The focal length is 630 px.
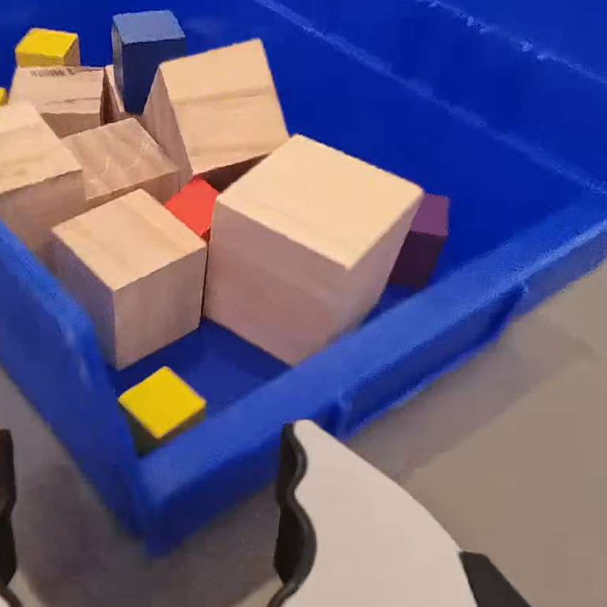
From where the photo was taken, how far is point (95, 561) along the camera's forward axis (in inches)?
6.65

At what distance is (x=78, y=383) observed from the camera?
129mm

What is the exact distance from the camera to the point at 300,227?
215mm

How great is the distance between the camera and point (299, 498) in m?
0.100

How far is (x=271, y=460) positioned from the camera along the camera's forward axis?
16.7cm

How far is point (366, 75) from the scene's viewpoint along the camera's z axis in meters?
0.306

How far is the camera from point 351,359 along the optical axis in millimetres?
181
